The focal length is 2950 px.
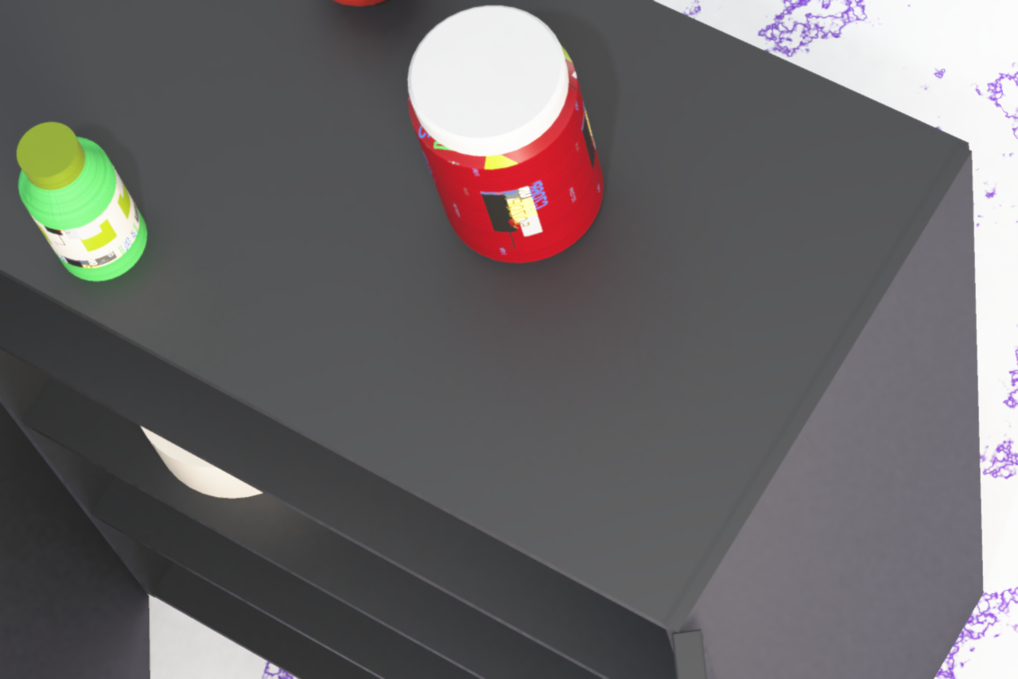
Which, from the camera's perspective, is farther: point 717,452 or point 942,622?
point 942,622

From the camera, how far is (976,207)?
6.947ft

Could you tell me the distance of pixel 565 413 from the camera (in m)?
1.41

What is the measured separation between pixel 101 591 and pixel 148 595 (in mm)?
127

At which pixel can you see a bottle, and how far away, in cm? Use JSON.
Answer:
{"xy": [79, 203], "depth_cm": 141.5}

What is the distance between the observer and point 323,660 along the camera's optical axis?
204.0 cm

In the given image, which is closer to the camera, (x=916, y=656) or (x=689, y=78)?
(x=689, y=78)

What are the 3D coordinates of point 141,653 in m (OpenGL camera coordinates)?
(-0.254, -0.218, -2.044)

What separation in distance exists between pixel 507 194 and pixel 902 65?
862mm

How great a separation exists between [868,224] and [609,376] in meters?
0.15

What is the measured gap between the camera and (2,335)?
1652 millimetres

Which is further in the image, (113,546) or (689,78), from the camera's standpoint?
(113,546)

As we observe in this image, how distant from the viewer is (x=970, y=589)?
194.7 centimetres

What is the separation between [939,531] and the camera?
177.3 centimetres

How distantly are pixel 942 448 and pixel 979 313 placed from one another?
42.4cm

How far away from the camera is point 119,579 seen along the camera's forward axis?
79.11 inches

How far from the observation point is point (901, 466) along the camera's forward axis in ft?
5.26

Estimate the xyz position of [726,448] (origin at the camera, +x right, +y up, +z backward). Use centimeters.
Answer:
(10.2, -5.1, -138.8)
